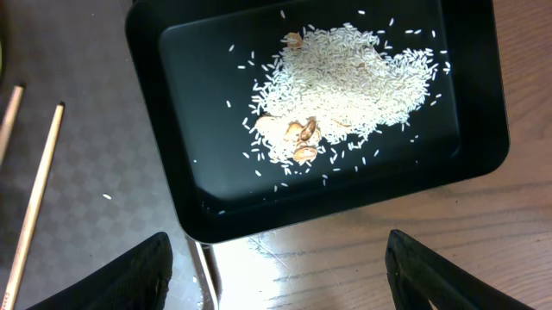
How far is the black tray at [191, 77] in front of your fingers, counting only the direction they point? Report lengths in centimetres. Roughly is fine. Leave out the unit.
17
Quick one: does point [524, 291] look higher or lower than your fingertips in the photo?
lower
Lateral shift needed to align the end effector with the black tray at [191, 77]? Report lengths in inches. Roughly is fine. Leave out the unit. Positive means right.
-3
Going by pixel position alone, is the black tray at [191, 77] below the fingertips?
no
